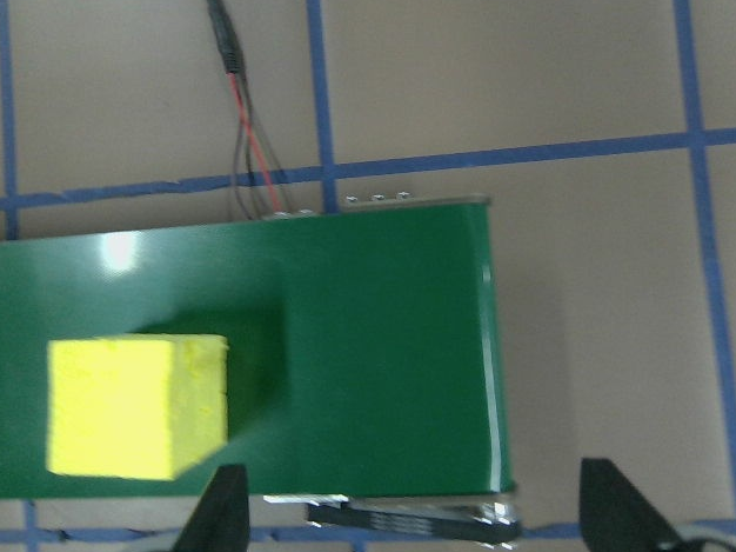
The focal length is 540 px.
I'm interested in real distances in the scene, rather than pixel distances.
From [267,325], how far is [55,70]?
0.871ft

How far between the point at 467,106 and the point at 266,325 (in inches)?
7.57

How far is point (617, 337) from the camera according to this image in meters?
0.34

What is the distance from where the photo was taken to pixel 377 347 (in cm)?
29.1

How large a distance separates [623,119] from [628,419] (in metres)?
0.19

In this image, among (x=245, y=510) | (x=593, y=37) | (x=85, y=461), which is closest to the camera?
(x=245, y=510)

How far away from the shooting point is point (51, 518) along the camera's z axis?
38.7 centimetres

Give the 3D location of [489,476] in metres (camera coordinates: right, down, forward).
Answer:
(0.062, 0.102, 0.278)

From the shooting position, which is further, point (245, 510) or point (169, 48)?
point (169, 48)

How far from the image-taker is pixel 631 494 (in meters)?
0.12

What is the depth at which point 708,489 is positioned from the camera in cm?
32.8

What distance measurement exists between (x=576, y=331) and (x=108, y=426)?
0.27 m

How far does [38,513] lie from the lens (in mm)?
388

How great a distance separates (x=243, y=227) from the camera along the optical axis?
30.3 cm

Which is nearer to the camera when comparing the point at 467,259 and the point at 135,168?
the point at 467,259

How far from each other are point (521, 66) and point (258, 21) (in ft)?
0.60

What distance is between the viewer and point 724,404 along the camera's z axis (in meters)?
0.33

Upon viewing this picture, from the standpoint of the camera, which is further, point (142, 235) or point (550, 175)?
point (550, 175)

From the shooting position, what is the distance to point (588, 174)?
345 mm

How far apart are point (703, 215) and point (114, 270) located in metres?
0.36

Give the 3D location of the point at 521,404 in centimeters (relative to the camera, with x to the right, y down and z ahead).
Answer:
(9.7, 8.1, 34.5)

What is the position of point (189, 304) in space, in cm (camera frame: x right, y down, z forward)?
(-10.0, 1.6, 30.6)

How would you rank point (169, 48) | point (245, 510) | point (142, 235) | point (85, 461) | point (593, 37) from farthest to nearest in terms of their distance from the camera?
point (169, 48)
point (593, 37)
point (142, 235)
point (85, 461)
point (245, 510)
